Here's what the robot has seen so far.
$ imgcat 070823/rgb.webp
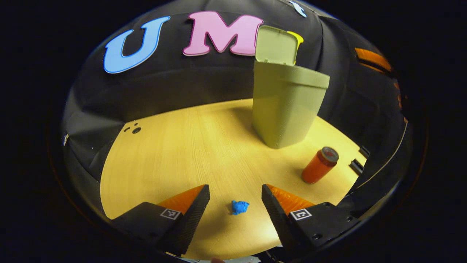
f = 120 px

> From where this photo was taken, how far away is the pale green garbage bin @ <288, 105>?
249 millimeters.
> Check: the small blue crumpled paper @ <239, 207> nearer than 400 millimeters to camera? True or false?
True.
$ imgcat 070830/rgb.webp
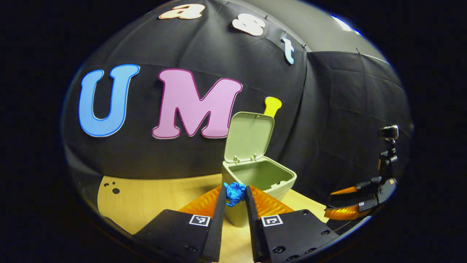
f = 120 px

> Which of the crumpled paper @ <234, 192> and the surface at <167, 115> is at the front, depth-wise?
The crumpled paper @ <234, 192>.
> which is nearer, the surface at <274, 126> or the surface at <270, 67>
The surface at <270, 67>.
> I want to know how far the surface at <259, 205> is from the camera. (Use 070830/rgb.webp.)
89 millimeters.
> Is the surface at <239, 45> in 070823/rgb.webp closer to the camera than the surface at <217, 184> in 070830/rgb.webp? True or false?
True.
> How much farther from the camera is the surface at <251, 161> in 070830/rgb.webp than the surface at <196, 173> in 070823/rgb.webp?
138 millimeters.
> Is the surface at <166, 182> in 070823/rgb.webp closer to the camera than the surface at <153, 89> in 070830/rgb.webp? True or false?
True.
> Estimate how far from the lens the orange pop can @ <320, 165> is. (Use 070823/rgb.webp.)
197 millimeters.
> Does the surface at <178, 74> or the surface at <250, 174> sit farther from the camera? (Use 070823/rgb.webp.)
The surface at <178, 74>.
